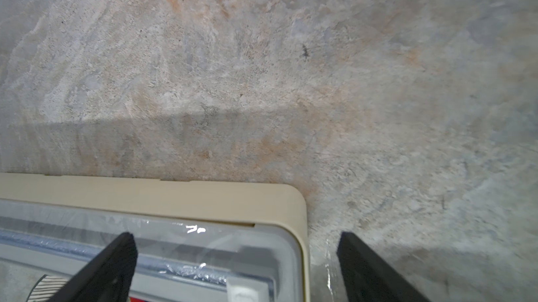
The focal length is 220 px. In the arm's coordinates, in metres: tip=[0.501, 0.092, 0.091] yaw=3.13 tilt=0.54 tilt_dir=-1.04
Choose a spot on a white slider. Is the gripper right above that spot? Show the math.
White slider: pixel (244, 294)
Where the gripper would land: (250, 229)
Offset right in the image: about -0.001 m
Offset up in the image: about -0.025 m
Image right, in the arm's axes = (cos(yaw), sin(yaw)) = (cos(3.13), sin(3.13)) = (-1.000, 0.012)
Image up, in the arm's axes = (-sin(yaw), cos(yaw)) = (-0.012, -1.000)
Move = offset right * image right + offset up * image up = -0.001 * (-1.000, 0.012) + (-0.025) * (-0.012, -1.000) = (0.001, 0.025) m
New position = tip + move = (0.501, 0.092) + (0.001, 0.025) = (0.502, 0.117) m
Length of the move = sqrt(0.001^2 + 0.025^2) = 0.025 m
Lined up (within 0.02 m)? 0.025 >= 0.02, so no
